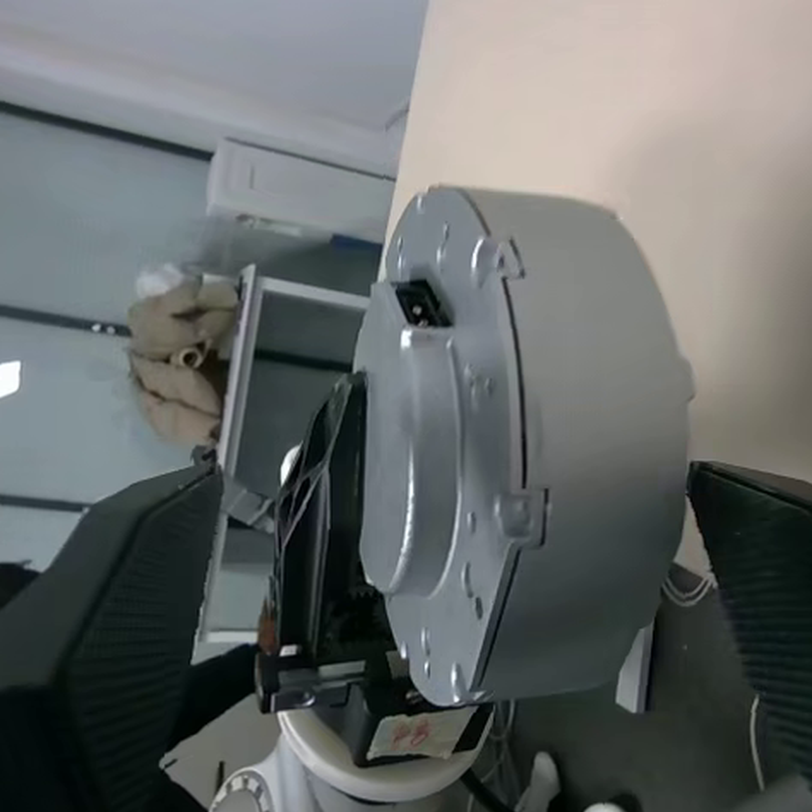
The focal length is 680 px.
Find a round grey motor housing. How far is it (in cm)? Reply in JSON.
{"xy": [526, 441], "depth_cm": 7.9}
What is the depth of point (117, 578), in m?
0.065
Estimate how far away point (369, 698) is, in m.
0.156
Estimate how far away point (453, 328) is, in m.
0.098
